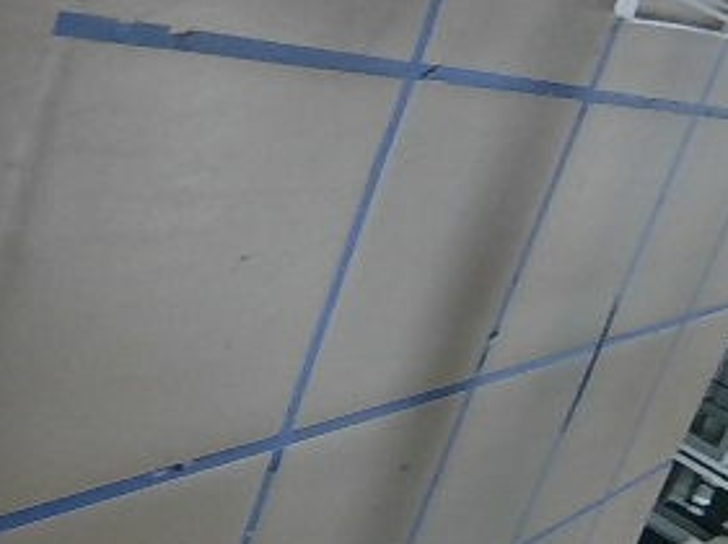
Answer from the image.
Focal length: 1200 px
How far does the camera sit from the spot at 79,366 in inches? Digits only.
21.8
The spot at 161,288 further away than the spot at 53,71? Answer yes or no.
yes
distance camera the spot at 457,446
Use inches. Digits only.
38.1
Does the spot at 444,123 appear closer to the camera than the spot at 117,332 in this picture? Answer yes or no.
no
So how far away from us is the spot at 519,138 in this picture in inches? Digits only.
31.5
